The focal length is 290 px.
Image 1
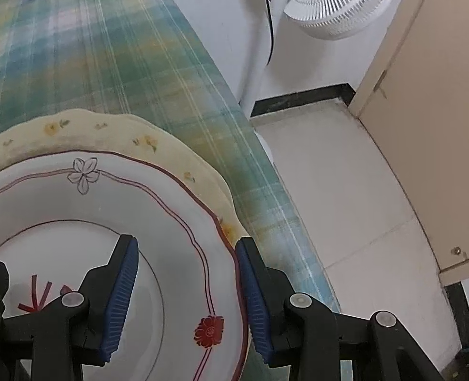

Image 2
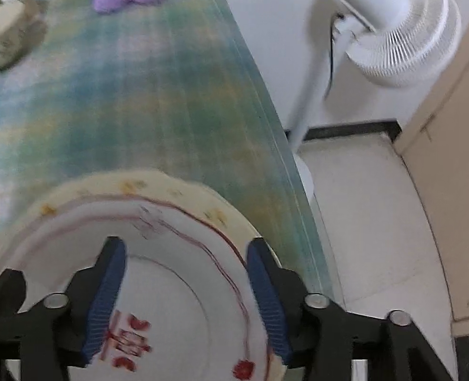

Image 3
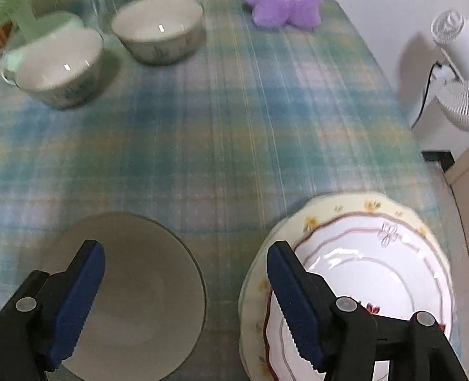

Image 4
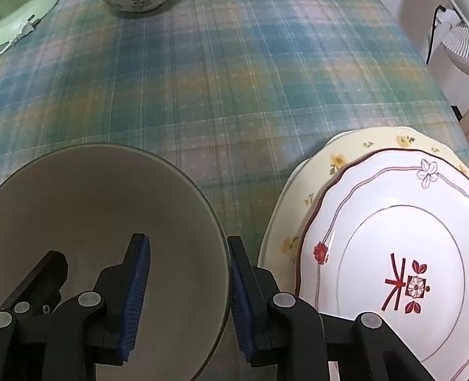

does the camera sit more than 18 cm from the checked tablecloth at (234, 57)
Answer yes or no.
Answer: Yes.
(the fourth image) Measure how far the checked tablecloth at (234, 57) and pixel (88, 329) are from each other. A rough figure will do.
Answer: 28 cm.
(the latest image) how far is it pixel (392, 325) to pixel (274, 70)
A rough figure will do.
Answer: 24 cm.
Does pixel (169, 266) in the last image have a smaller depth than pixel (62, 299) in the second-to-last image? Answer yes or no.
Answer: No.
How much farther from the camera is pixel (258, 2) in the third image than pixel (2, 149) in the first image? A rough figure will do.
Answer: 26 cm.
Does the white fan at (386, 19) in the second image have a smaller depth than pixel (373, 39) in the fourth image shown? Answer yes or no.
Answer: No.
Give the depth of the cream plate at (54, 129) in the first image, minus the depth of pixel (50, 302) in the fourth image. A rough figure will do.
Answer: 5 cm.
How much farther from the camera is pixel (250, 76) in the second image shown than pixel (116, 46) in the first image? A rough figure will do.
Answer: 5 cm.
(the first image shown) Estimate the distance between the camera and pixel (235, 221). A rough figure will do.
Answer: 14 cm.
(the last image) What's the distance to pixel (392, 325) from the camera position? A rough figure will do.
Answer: 16 cm.
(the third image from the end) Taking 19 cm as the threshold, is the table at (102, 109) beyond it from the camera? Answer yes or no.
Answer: Yes.
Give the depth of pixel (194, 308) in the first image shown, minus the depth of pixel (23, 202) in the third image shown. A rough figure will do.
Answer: -16 cm.
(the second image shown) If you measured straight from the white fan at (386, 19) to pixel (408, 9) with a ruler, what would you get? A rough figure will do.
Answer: 5 cm.
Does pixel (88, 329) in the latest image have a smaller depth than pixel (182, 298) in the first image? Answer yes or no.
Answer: Yes.
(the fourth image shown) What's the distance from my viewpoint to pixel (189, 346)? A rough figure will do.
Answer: 10 cm.
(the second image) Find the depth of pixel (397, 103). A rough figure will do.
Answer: 104 cm.
